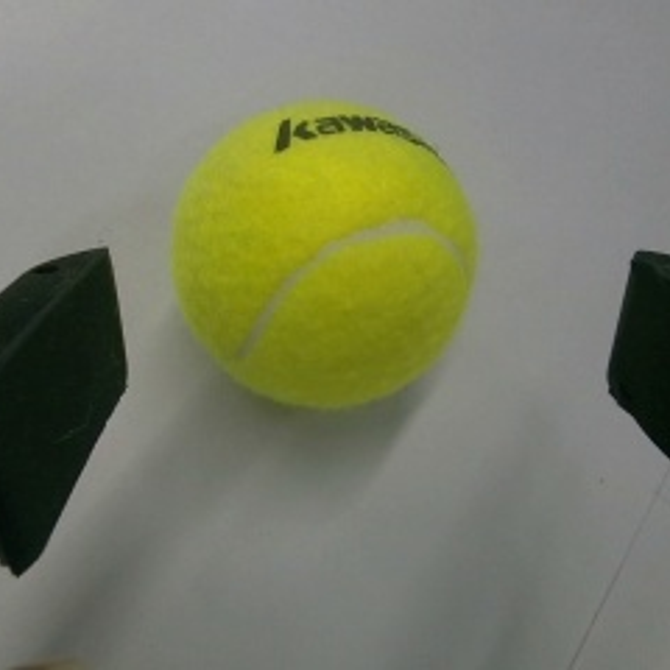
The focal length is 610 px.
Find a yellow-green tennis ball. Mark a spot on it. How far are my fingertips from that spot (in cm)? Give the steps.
Where the fingertips would meet: at (355, 308), depth ≈ 10.8 cm
Yellow-green tennis ball: at (328, 235), depth ≈ 10.7 cm
Forward = object depth − fingertip depth = 10.7 − 10.8 = -0.1 cm
Right of the fingertips ≈ -0.5 cm
Down from the fingertips ≈ -1.3 cm
Total distance = √(forward² + right² + down²) = √((-0.1)² + (-0.5)² + (-1.3)²) = 1.4 cm
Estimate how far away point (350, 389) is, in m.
0.12
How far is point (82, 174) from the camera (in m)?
0.17
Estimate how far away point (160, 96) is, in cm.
18.4
